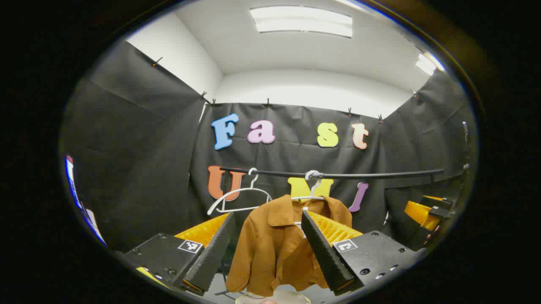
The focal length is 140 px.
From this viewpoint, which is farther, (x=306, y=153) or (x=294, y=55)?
(x=294, y=55)

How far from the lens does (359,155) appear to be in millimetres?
832

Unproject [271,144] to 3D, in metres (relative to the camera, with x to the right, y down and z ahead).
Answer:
(-0.013, -0.082, 0.941)

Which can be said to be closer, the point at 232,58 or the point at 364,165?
the point at 364,165

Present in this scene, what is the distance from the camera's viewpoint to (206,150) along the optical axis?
0.93m

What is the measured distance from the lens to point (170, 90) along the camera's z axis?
0.69m

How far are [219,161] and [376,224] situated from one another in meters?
1.29

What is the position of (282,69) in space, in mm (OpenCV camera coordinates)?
(143, -1598, 1840)

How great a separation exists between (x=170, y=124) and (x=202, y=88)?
1.37 m

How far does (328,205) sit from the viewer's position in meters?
0.34

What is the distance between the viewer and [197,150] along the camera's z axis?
2.988 ft

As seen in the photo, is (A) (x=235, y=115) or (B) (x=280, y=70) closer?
(A) (x=235, y=115)

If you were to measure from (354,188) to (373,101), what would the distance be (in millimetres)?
1402

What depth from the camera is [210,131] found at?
1.00 metres

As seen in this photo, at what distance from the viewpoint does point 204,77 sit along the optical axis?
5.383ft

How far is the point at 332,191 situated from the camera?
806mm

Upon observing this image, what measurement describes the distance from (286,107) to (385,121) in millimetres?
860
